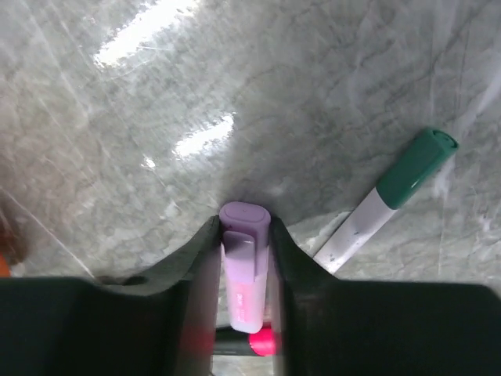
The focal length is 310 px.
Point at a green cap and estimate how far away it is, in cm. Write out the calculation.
Position in the image: (430, 149)
Edges: (382, 198), (446, 133)
Span in the image = sqrt((446 - 382)^2 + (198 - 133)^2) = 91 px
Physical span: about 3.1 cm
Depth = focal length * physical span / span in the image = 310 * 3.1 / 91 = 10.6 cm
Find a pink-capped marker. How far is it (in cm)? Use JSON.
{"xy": [246, 221], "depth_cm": 13.5}
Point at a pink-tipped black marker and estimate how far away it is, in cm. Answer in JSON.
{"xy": [232, 342], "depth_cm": 23.3}
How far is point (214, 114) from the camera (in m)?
0.115
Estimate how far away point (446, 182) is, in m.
0.118
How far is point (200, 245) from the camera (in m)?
0.104
